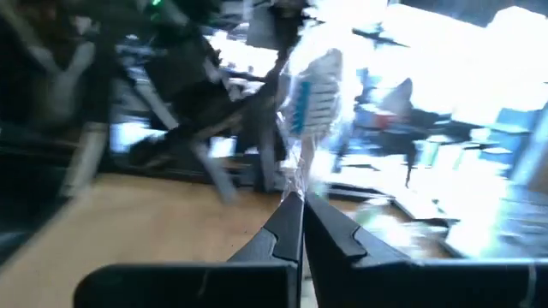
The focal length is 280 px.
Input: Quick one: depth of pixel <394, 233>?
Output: 620 mm
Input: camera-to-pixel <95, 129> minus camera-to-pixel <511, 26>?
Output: -2632 mm
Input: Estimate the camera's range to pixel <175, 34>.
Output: 249 mm
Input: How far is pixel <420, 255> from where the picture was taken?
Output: 560 mm
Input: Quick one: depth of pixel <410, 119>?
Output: 2943 mm
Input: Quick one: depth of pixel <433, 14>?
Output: 3131 mm
